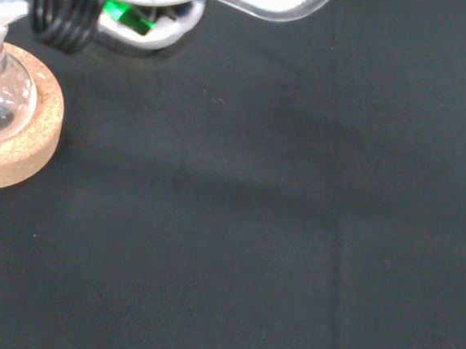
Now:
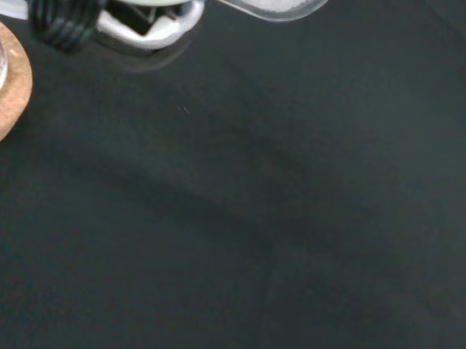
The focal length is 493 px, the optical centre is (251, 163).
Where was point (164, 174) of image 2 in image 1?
[210, 167]
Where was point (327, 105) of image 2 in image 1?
[371, 69]
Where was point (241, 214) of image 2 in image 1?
[298, 193]
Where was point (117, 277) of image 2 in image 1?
[180, 272]
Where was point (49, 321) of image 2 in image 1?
[120, 324]
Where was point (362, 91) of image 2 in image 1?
[409, 48]
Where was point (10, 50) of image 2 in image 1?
[37, 74]
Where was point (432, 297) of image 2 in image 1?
out of view
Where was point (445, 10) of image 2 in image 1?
out of view
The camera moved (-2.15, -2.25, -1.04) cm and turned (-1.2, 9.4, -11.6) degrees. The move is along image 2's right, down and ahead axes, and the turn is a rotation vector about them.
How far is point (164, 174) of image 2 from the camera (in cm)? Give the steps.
In image 1: (210, 167)
Lens distortion: small
Corrected for the turn = (210, 167) rotated by (1.2, -9.4, 11.6) degrees = (128, 140)
Parallax in x = 128 - 164 = -36 px
Pixels from centre = 128 - 251 = -123 px
Depth = (focal length * move right - pixels from centre * move ahead) / parallax = (493 * (-2.15) - (-123) * (-1.04)) / (-36) = (-1059.95 - 127.92) / (-36) = -1187.87 / (-36) = 33.0 cm
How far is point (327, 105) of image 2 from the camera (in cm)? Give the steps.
In image 1: (371, 69)
Lens distortion: small
Corrected for the turn = (371, 69) rotated by (1.2, -9.4, 11.6) degrees = (306, 79)
Parallax in y = 79 - 105 = -26 px
Pixels from centre = 79 - 163 = -84 px
Depth = (focal length * move down - pixels from centre * move ahead) / parallax = (493 * (-2.25) - (-84) * (-1.04)) / (-26) = (-1109.25 - 87.36) / (-26) = -1196.61 / (-26) = 46.0 cm
